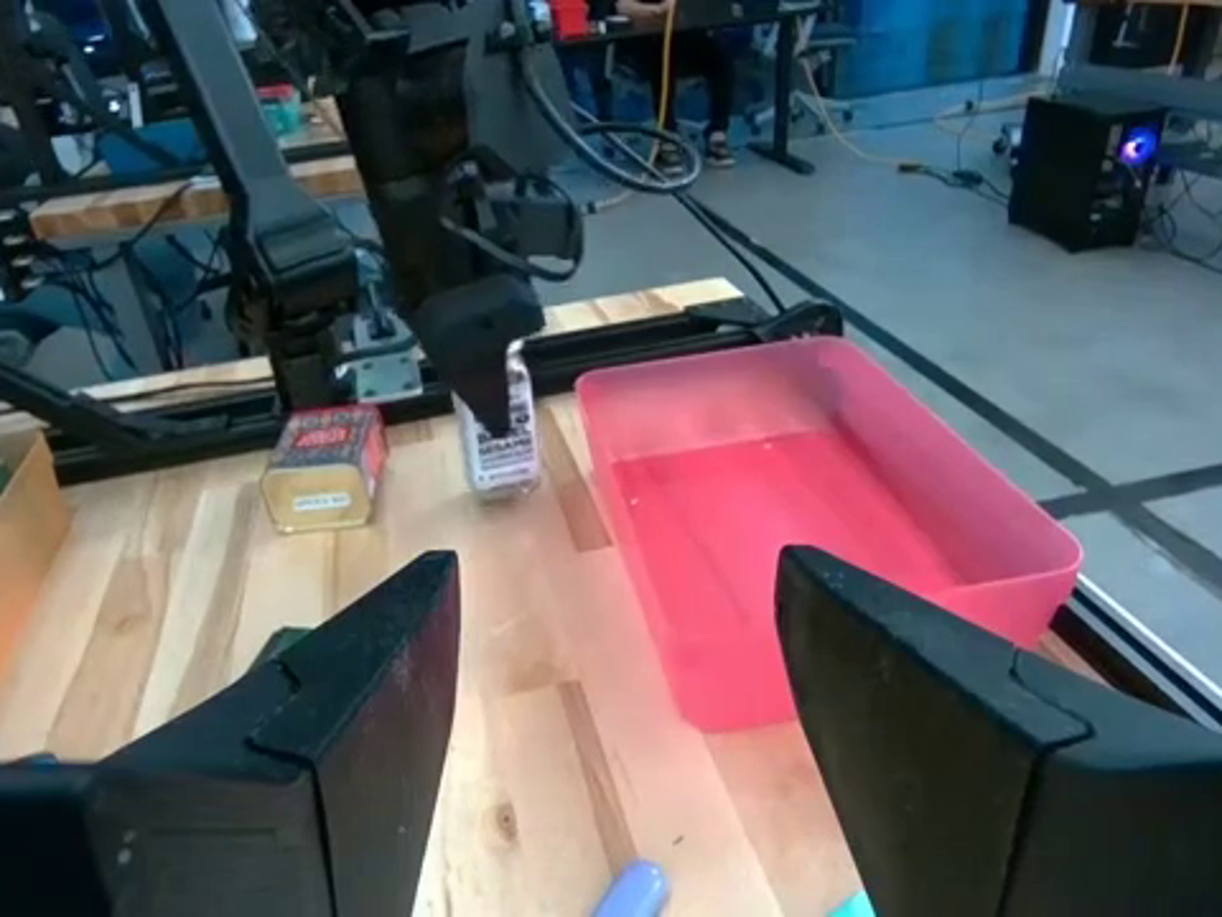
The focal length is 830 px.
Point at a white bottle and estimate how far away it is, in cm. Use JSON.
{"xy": [500, 457], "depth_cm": 53.8}
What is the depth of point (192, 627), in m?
0.48
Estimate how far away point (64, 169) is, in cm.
161.4
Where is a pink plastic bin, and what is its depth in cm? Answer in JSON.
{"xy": [767, 447], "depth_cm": 60.2}
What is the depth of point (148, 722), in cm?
42.1
